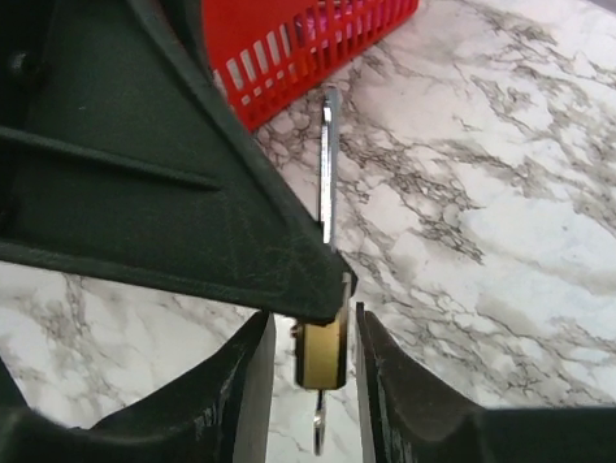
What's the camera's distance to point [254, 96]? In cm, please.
51.2 centimeters

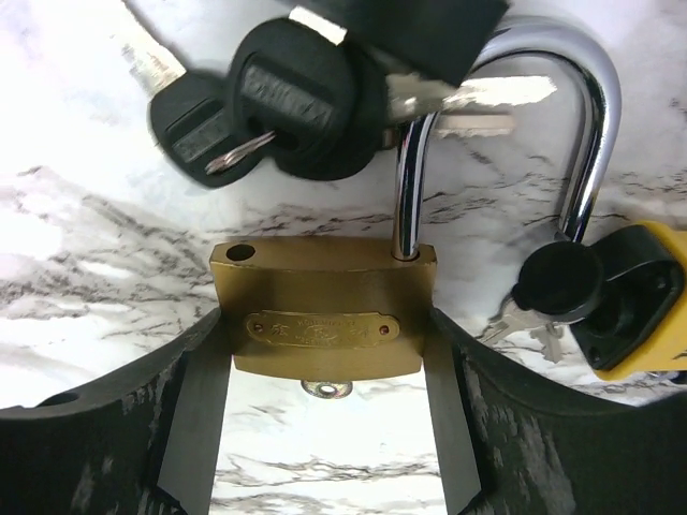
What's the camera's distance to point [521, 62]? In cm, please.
9.9 centimeters

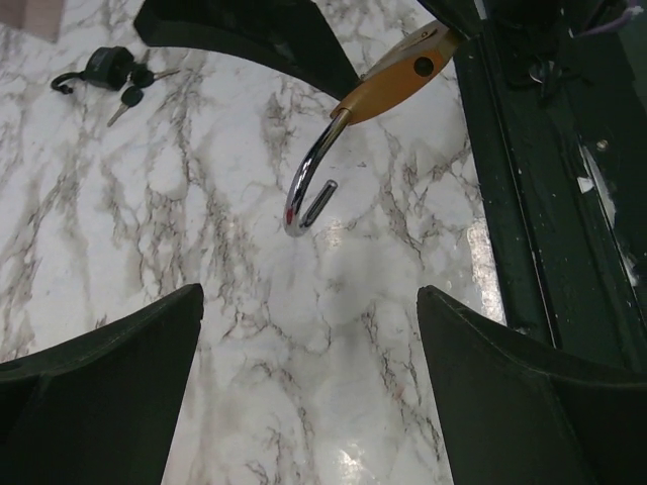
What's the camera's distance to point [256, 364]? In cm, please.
34.7 centimeters

